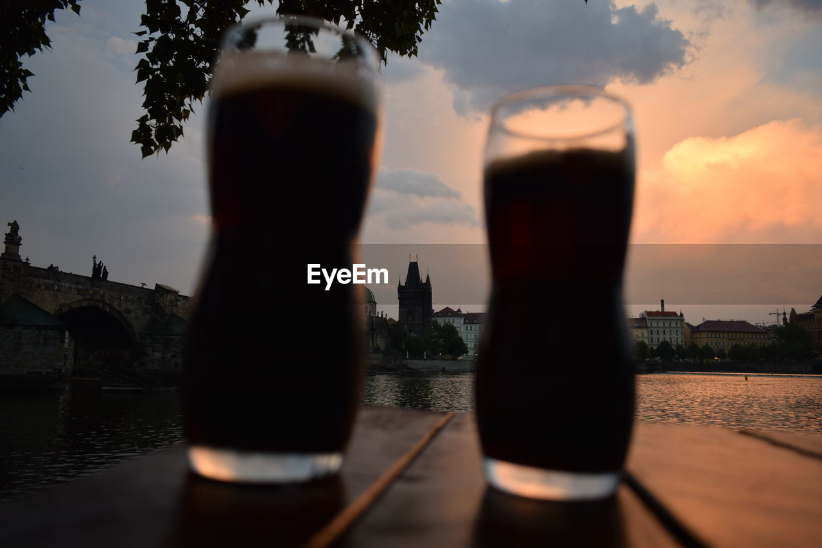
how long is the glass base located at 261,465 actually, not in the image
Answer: About 6 cm
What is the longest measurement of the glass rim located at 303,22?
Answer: About 6 cm
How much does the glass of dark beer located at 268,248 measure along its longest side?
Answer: About 19 cm
